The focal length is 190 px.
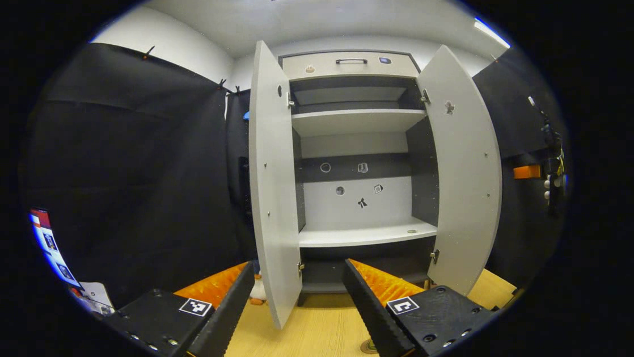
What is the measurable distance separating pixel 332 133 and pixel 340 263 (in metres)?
0.637

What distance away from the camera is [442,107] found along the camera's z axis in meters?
0.391

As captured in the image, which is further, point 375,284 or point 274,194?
point 274,194

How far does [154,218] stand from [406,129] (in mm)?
1224

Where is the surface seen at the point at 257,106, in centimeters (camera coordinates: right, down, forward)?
(-10.1, -14.2, 28.0)

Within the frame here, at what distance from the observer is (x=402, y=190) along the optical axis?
749 millimetres

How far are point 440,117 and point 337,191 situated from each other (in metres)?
0.526

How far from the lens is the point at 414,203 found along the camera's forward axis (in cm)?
71.1

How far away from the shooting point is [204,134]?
858 millimetres

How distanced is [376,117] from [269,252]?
1.840ft

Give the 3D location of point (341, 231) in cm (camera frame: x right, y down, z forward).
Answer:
(9.5, 22.1, 64.3)

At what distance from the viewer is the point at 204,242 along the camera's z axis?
2.565 ft

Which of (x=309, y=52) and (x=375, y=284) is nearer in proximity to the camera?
(x=375, y=284)

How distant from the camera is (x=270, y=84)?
34.9 centimetres

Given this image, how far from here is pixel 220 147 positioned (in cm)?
96.9

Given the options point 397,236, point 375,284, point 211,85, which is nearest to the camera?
point 375,284

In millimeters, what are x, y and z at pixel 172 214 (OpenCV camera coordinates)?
(-687, 192, 647)

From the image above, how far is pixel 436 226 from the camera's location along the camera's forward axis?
0.511 meters

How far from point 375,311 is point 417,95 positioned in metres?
0.700

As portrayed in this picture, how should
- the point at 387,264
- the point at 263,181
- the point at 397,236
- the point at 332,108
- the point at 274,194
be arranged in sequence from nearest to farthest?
the point at 263,181 < the point at 274,194 < the point at 397,236 < the point at 387,264 < the point at 332,108

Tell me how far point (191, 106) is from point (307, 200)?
33.75 inches

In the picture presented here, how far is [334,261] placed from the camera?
2.359 feet

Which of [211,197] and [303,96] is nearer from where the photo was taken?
[303,96]
